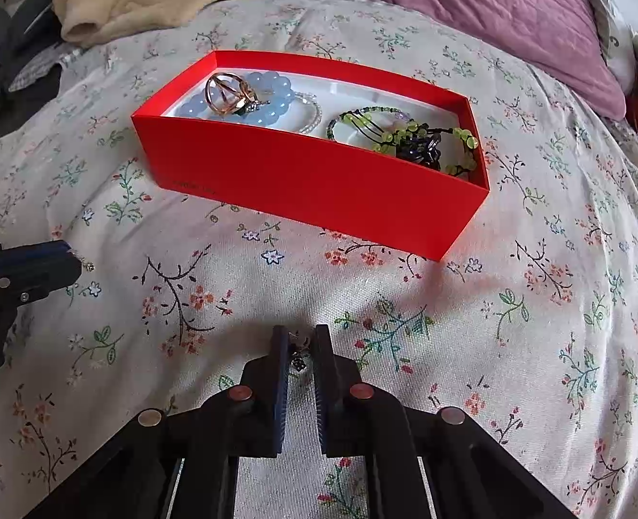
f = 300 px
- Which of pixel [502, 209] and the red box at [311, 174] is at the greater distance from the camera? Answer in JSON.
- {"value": "pixel [502, 209]"}
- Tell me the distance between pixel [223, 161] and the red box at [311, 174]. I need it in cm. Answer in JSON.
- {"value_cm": 4.6}
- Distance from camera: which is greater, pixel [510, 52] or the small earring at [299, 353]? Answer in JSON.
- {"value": "pixel [510, 52]"}
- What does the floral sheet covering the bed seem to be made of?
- It seems to be made of woven fabric, such as cotton.
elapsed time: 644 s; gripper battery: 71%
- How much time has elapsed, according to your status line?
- 644 seconds
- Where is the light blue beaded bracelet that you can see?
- In the red box
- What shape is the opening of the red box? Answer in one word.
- Rectangular
